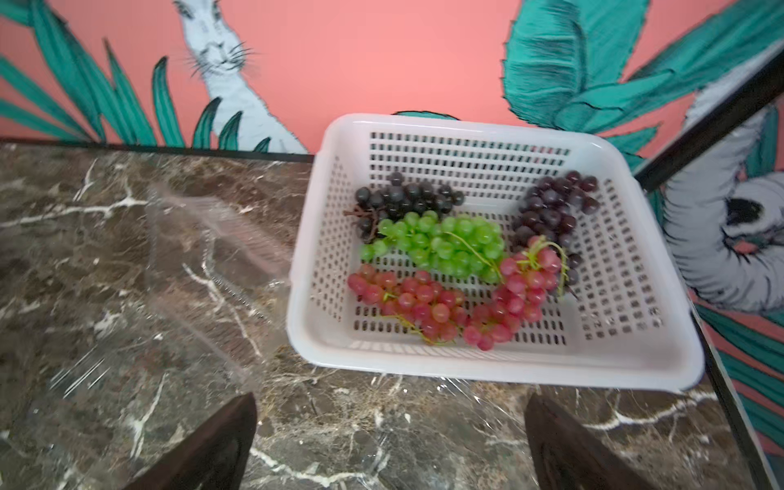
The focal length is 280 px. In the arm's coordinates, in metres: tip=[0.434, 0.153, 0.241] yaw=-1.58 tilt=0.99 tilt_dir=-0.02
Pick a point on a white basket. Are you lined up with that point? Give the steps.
White basket: at (616, 337)
Where the gripper would land if it went straight down: (384, 419)
Error right in the picture ≈ 0.242 m
Error up in the picture ≈ 0.071 m
Picture right, in the arm's axes = (cos(yaw), sin(yaw)) = (cos(-1.58), sin(-1.58)) = (-0.009, -1.000)
Picture up, in the arm's axes = (-sin(yaw), cos(yaw)) = (1.000, -0.009)
Move = error right × picture right + error up × picture up = 0.242 × (-0.009, -1.000) + 0.071 × (1.000, -0.009) = (0.069, -0.243) m
Target = tip + move = (0.434, 0.153) + (0.069, -0.243) = (0.503, -0.090) m
Distance to move = √(0.069² + (-0.243)²) = 0.253 m
Lined up (within 0.02 m)? 0.253 ≥ 0.02, so no
